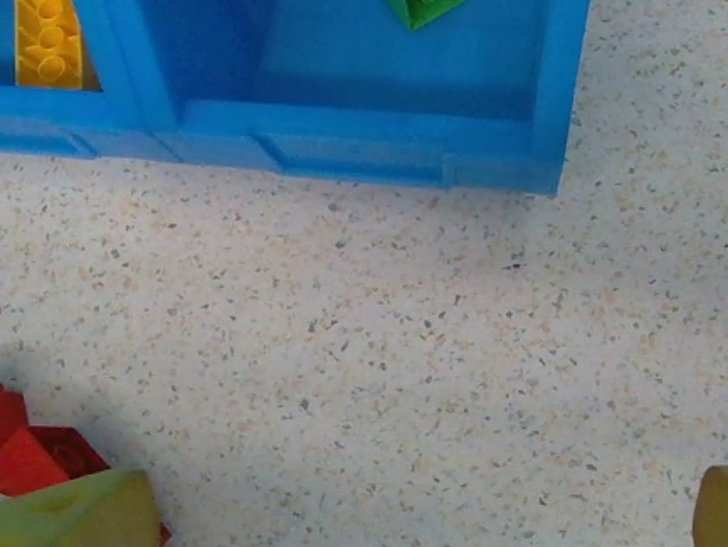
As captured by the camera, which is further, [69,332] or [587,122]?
[69,332]

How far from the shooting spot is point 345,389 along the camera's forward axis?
268 millimetres

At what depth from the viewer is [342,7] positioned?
30.7 cm

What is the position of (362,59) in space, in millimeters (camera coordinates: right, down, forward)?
(-1, -97, 298)

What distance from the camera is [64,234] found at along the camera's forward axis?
1.016 ft

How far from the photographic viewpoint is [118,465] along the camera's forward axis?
0.278 metres

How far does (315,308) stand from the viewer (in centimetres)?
27.8

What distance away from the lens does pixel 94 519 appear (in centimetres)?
8.1

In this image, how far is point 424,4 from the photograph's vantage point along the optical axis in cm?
29.2

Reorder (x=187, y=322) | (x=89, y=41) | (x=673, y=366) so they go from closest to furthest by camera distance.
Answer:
(x=89, y=41)
(x=673, y=366)
(x=187, y=322)

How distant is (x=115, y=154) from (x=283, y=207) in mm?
72

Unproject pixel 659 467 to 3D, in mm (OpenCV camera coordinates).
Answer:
(110, 72, 238)

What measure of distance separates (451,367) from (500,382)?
0.066 feet

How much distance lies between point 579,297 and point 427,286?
0.061m

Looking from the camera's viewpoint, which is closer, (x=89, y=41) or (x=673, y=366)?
(x=89, y=41)

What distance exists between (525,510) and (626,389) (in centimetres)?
6.0

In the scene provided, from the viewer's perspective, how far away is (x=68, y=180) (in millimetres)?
317

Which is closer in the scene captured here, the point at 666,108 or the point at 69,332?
the point at 666,108

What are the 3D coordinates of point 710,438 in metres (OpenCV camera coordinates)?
(0.129, 0.062, 0.237)

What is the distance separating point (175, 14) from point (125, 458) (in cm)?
17.5

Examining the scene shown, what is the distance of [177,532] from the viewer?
26.6 centimetres

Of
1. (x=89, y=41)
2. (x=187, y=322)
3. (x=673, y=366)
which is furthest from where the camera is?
(x=187, y=322)

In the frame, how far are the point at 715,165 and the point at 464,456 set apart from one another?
0.157m
